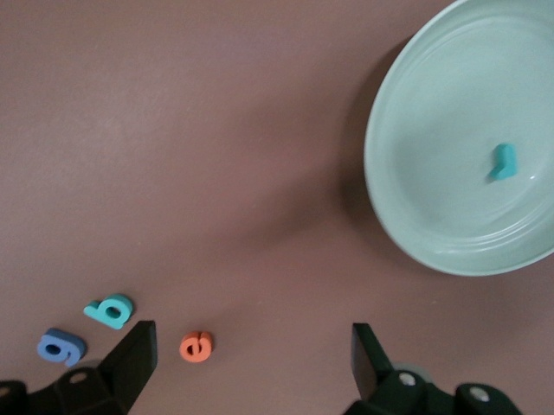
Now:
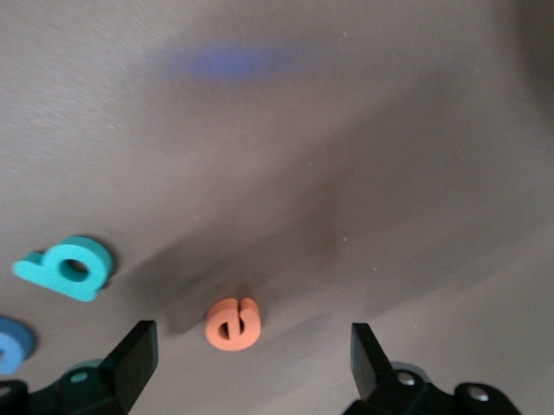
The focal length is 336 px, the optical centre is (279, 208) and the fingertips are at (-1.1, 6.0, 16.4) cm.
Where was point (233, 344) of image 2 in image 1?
[194, 358]
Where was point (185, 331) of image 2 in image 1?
[168, 350]
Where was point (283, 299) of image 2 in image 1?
[225, 334]
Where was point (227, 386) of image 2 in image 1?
[190, 384]
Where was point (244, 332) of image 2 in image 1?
[201, 351]
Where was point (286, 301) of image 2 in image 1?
[226, 335]
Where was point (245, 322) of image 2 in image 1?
[202, 345]
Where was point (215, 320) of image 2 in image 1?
[185, 343]
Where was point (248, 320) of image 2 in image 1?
[203, 344]
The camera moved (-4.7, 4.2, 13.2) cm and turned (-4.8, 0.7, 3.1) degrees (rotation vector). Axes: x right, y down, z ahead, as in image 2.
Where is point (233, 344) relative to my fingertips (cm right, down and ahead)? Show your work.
In image 1: (194, 358)
Lens distortion: small
With the camera's turn undone = (194, 358) rotated by (4.8, -0.7, -3.1) degrees = (200, 330)
Shift in x = 200 - 233 = -33 px
Pixels from centre = 200 - 279 = -79 px
Depth = (focal length * move right - pixels from centre * move ahead) / shift = (336 * (-4.7) - (-79) * 13.2) / (-33) = (-1579.2 - (-1042.8)) / (-33) = -536.4 / (-33) = 16.3 cm
Right of the camera = (x - centre x) * depth / focal length = (233 - 279) * 16.3 / 336 = -2.2 cm
Down from the camera = (y - centre y) * depth / focal length = (344 - 208) * 16.3 / 336 = 6.6 cm
Offset = (right, down, depth) - fingertips = (-2.2, 6.6, 16.3) - (-1.1, 6.0, 16.4) = (-1.1, 0.6, -0.1) cm
Between the fingers? yes
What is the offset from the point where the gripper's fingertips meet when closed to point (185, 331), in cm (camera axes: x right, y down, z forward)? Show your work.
In image 1: (168, 350)
Lens distortion: small, but the shift is too small to rely on once the turn is undone
Depth ~ 16.1 cm
Right of the camera = (x - centre x) * depth / focal length = (185 - 279) * 16.1 / 336 = -4.5 cm
Down from the camera = (y - centre y) * depth / focal length = (331 - 208) * 16.1 / 336 = 5.9 cm
Offset = (right, down, depth) - fingertips = (-4.5, 5.9, 16.1) - (-1.1, 6.0, 16.4) = (-3.4, -0.1, -0.3) cm
Between the fingers? maybe
